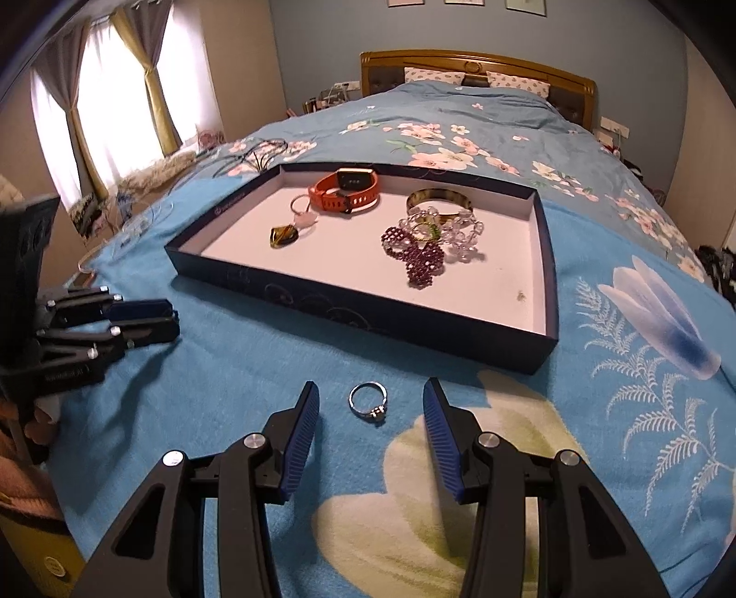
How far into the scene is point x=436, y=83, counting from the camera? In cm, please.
135.8 centimetres
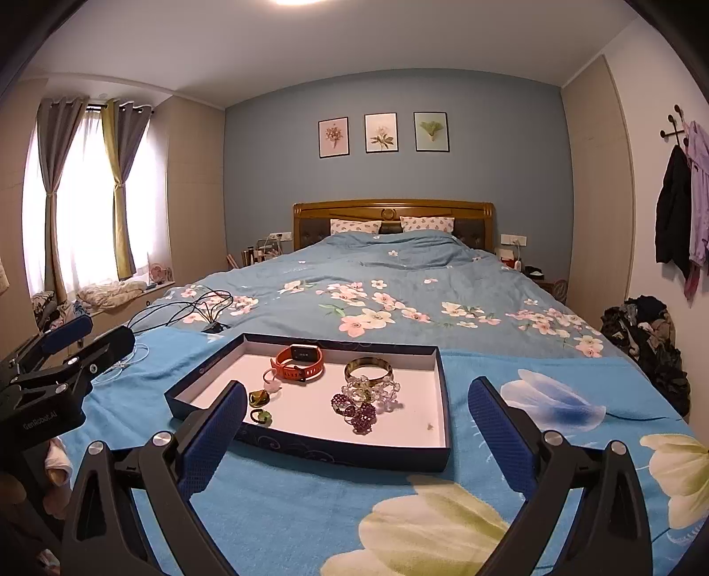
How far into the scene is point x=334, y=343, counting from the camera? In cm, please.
38.1 centimetres
